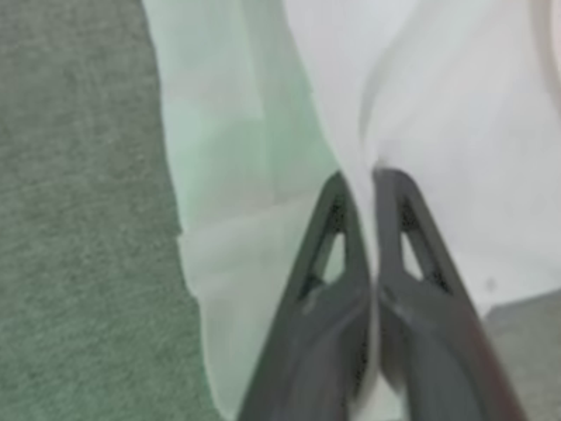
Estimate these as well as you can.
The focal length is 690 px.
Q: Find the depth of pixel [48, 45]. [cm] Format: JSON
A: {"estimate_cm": 12.9}
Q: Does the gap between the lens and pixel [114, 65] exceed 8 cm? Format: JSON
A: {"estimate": true}
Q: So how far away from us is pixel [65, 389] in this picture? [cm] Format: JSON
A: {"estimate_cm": 13.6}
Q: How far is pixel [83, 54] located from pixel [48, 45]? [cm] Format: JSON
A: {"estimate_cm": 0.6}
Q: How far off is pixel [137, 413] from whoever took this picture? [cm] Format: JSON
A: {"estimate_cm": 13.7}
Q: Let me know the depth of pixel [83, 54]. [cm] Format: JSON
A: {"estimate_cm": 13.0}
